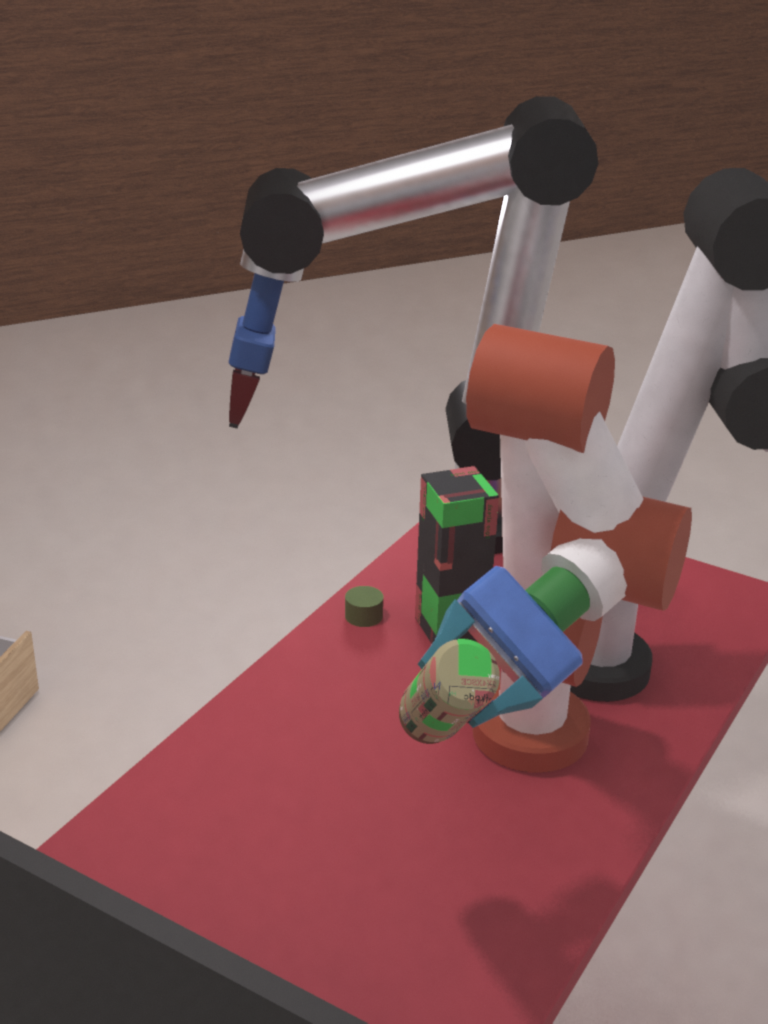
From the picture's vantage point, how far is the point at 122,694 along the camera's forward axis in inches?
104.37

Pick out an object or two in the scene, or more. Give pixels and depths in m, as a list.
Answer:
- box [452, 541]: 1.596 m

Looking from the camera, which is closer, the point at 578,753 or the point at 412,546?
the point at 578,753

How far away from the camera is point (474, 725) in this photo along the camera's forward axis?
3.854 feet

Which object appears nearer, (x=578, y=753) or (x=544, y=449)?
(x=544, y=449)

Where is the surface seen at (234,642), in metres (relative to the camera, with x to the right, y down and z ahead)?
(-0.316, 0.275, 2.812)

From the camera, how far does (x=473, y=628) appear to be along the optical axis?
3.960ft

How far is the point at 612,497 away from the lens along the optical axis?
4.015ft

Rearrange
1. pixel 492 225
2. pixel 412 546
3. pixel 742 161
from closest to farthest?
pixel 412 546, pixel 492 225, pixel 742 161

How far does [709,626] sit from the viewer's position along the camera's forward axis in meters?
1.733

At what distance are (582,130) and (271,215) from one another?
0.397 metres

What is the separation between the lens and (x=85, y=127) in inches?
161.12

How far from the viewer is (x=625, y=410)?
12.583 feet

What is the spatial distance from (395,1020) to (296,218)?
3.166ft

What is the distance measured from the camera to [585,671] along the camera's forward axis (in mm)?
1460

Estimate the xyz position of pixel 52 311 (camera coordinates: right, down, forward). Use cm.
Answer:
(-107.4, -65.0, 431.8)

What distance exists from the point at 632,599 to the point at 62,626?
72.80 inches

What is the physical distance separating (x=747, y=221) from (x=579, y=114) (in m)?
3.781
